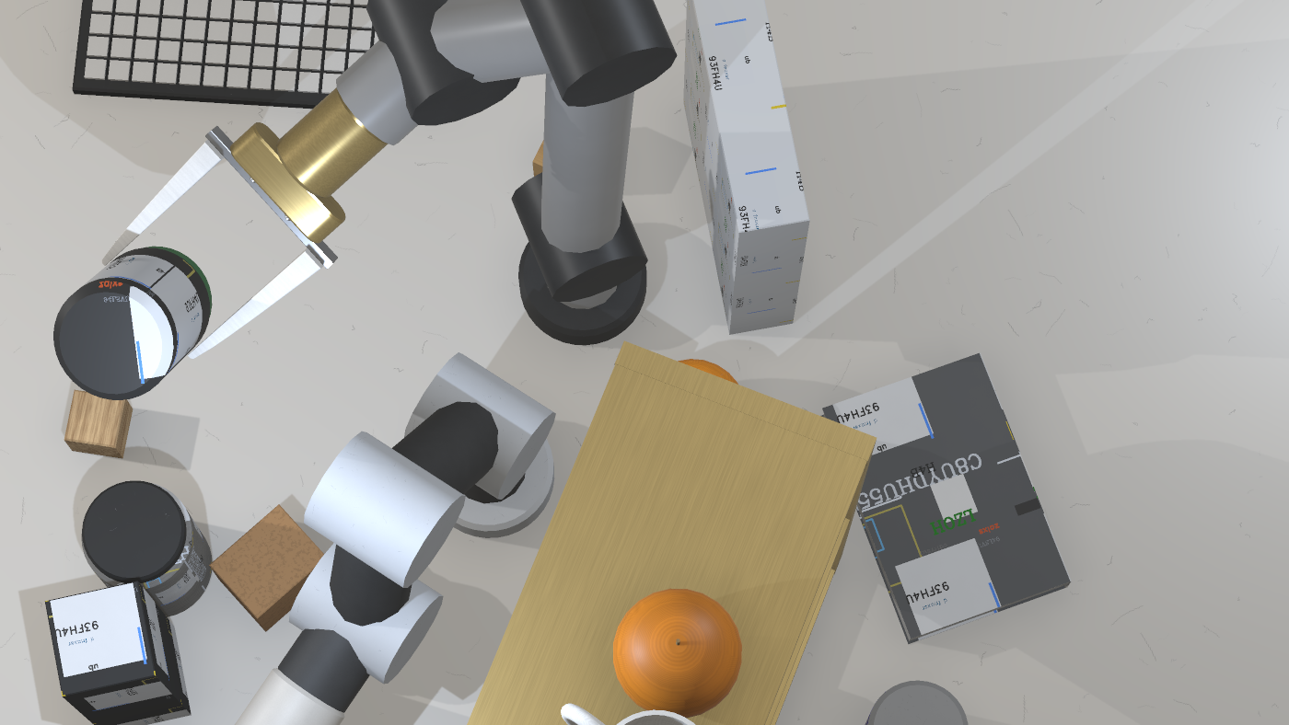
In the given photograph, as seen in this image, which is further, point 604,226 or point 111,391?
point 604,226

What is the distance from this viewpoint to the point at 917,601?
2543 mm

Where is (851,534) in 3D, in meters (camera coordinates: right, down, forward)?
(0.160, 0.133, 2.582)

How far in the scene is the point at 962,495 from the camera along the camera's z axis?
2.563 metres

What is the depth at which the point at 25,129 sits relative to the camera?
8.742ft

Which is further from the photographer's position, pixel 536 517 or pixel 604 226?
pixel 536 517

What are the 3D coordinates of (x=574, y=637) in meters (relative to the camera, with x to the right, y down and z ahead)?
(-0.046, 0.178, 2.157)

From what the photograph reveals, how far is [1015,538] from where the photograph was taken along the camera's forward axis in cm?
255.5

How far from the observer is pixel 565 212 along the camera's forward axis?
235.7cm

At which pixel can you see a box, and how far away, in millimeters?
(745,161), 2362 millimeters

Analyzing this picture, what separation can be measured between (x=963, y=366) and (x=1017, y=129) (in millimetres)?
210

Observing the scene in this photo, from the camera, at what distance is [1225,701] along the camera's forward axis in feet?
8.366

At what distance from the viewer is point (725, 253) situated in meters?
2.515

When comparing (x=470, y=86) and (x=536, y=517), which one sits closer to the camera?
(x=470, y=86)

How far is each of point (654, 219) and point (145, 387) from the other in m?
0.566

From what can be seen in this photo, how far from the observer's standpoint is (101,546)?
7.983 ft

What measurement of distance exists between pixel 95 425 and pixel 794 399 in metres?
0.542

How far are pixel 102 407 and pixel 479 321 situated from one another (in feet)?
0.985
